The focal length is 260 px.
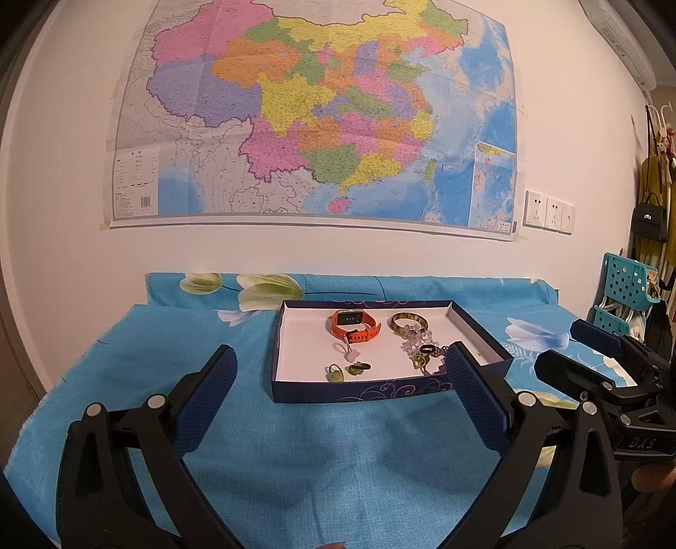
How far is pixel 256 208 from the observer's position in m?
0.437

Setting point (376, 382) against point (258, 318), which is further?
point (258, 318)

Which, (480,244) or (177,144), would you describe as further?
(480,244)

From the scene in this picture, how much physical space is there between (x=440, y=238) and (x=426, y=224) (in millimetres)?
44

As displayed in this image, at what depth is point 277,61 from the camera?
350 millimetres

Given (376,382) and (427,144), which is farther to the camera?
(427,144)

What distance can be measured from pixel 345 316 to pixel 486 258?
0.365 metres

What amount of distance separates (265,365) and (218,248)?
0.858 ft

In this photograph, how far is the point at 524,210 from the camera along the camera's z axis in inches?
19.76

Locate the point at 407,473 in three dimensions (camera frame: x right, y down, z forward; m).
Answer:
(0.056, 0.168, 0.163)

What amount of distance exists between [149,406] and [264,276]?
0.415 metres

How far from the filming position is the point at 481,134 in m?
0.436

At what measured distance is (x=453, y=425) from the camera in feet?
0.696

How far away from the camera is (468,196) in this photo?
477 mm

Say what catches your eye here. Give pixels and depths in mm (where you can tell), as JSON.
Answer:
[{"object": "teal basket rack", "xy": [625, 291]}, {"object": "large map", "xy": [313, 114], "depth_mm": 394}, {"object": "black ring", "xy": [426, 349]}, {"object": "pink pendant", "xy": [350, 354], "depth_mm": 314}, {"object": "orange smartwatch", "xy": [353, 326]}, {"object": "brown-green bangle", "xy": [409, 322]}]

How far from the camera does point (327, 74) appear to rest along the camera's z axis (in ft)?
1.215

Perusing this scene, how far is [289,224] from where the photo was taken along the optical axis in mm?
454

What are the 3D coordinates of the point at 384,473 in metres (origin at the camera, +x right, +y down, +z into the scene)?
(0.036, 0.166, 0.164)
